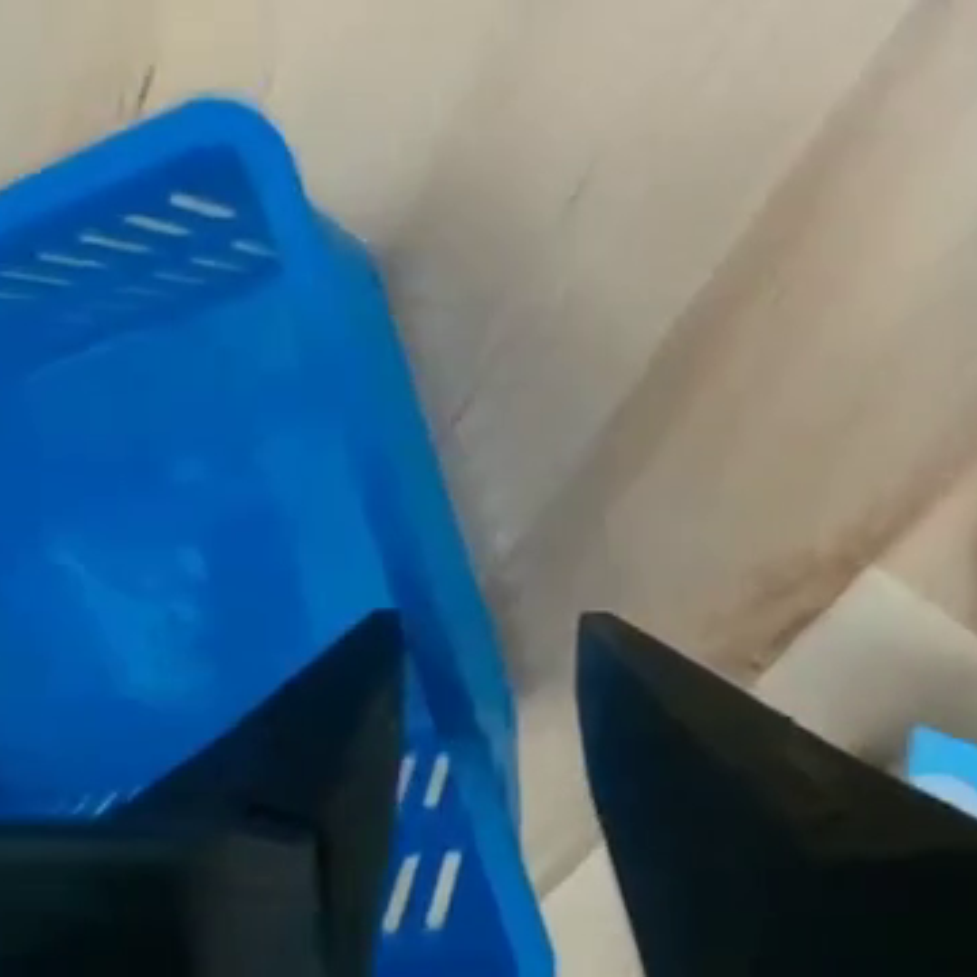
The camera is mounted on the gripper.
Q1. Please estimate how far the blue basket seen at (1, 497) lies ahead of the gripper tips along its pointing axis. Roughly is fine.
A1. Approx. 7cm.

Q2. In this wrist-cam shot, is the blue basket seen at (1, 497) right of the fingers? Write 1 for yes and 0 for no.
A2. 0

